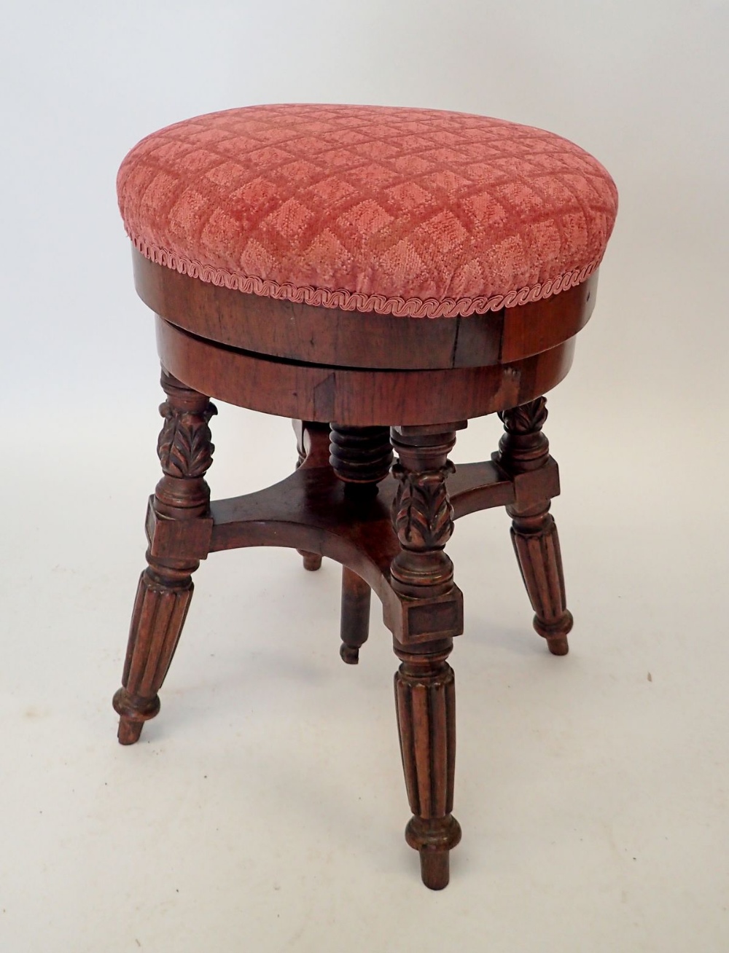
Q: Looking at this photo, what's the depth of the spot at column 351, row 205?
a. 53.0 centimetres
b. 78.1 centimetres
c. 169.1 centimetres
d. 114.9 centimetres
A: d
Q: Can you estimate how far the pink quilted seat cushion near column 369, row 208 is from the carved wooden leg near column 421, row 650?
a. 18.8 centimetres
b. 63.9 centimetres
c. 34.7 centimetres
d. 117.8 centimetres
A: c
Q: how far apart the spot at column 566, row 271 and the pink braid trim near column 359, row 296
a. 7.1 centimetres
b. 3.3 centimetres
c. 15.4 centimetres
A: c
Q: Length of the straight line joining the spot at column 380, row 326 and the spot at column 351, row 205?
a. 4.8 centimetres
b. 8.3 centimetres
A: b
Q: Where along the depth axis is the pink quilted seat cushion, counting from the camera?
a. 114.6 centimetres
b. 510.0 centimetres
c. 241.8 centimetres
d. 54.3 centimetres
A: a
